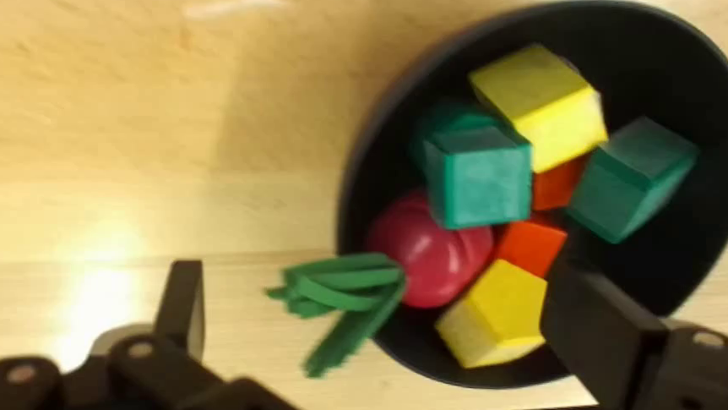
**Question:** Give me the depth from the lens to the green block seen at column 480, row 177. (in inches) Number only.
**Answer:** 9.5

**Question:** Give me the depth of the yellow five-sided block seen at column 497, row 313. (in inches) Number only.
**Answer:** 10.7

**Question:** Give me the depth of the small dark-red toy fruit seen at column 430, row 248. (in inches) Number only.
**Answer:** 10.6

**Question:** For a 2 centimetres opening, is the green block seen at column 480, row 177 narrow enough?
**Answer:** no

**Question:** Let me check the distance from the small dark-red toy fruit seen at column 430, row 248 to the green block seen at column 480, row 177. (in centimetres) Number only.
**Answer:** 4.1

